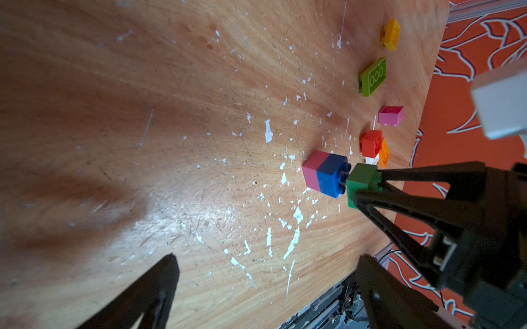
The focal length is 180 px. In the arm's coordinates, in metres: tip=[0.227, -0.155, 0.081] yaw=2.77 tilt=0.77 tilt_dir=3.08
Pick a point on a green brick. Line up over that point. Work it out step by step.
Green brick: at (362, 182)
Spot straight below the gripper: (208, 213)
Offset right in the image ≈ 0.119 m
Offset up in the image ≈ 0.011 m
Image right, in the arm's axes = (cos(yaw), sin(yaw)) = (cos(2.77), sin(2.77)) = (-0.932, 0.363)
Image up, in the arm's axes = (-sin(yaw), cos(yaw)) = (-0.363, -0.932)
Move = offset right × image right + offset up × image up = 0.119 × (-0.932, 0.363) + 0.011 × (-0.363, -0.932) = (-0.115, 0.033) m
Target = tip + move = (0.227, -0.155) + (-0.115, 0.033) = (0.112, -0.122) m
Distance to move = √((-0.115)² + 0.033²) = 0.120 m
Lined up to begin with (within 0.02 m)? 0.120 ≥ 0.02, so no
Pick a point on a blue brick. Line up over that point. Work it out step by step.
Blue brick: at (331, 178)
Spot straight below the gripper: (208, 213)
Offset right in the image ≈ 0.112 m
Offset up in the image ≈ 0.009 m
Image right, in the arm's axes = (cos(yaw), sin(yaw)) = (cos(2.77), sin(2.77)) = (-0.932, 0.363)
Image up, in the arm's axes = (-sin(yaw), cos(yaw)) = (-0.363, -0.932)
Move = offset right × image right + offset up × image up = 0.112 × (-0.932, 0.363) + 0.009 × (-0.363, -0.932) = (-0.108, 0.032) m
Target = tip + move = (0.227, -0.155) + (-0.108, 0.032) = (0.119, -0.123) m
Distance to move = √((-0.108)² + 0.032²) = 0.113 m
Lined up to begin with (within 0.02 m)? 0.113 ≥ 0.02, so no
